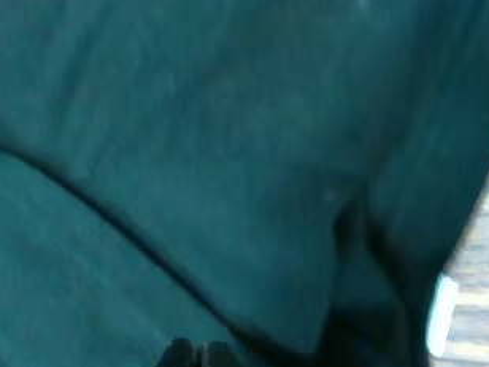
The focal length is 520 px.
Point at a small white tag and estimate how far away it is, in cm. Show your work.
Position in the image: (446, 289)
Edge pixels: (431, 354), (449, 278)
Apparent size = √((449 − 431)² + (354 − 278)²) = 78 px
Real size ≈ 2.7 cm
Depth = focal length × real size ÷ apparent size = 520 × 2.7 ÷ 78 = 18.0 cm
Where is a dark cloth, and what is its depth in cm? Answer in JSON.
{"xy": [150, 151], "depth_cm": 17.2}
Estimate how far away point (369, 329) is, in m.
0.16
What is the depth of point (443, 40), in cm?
16.1
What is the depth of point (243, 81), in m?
0.16
